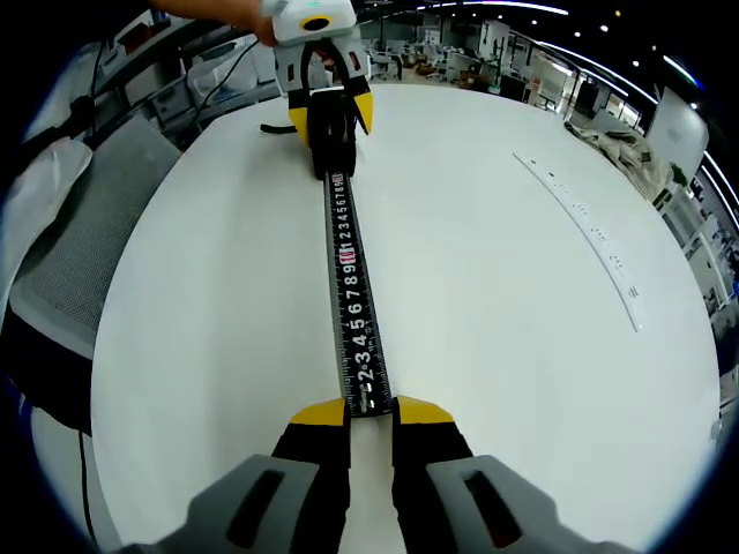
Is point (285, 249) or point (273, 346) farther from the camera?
point (285, 249)

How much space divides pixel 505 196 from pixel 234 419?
1.010 ft

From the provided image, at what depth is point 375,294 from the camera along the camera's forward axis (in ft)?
0.533

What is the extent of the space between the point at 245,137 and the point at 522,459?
52.7 cm

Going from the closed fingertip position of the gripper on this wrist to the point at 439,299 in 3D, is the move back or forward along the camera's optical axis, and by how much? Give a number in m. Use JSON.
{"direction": "forward", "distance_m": 0.035}

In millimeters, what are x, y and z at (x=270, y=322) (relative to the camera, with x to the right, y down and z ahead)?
(-69, 25, 151)

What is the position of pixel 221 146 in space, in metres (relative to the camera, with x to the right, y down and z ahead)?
(-0.272, -0.247, 0.319)

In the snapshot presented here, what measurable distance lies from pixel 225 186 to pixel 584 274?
0.406m

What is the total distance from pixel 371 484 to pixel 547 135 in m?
0.669

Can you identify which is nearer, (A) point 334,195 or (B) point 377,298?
(B) point 377,298

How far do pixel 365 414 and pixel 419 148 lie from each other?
0.294 m

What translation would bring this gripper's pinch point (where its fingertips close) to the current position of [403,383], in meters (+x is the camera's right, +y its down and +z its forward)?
(0.013, -0.005, 0.007)

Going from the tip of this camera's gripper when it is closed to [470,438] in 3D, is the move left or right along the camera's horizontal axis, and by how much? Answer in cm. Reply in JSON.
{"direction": "right", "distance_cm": 5.2}

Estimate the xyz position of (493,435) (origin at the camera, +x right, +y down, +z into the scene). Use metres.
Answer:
(0.071, 0.090, 0.113)

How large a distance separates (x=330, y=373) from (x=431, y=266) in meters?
0.102

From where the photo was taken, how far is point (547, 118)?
0.492 m

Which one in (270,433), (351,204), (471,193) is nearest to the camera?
(270,433)

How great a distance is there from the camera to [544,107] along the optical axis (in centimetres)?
291.9

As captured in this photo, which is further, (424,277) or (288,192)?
(288,192)

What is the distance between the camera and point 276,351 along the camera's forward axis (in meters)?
0.141

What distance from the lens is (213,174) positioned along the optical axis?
26.0cm

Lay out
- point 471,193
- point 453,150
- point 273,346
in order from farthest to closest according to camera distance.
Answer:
point 453,150
point 471,193
point 273,346

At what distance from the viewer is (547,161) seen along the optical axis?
0.961 ft

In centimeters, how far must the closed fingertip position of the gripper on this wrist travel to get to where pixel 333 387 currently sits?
2.8

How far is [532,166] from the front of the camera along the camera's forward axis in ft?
0.889

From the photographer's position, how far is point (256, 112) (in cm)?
41.2

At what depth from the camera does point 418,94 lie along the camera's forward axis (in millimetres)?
443
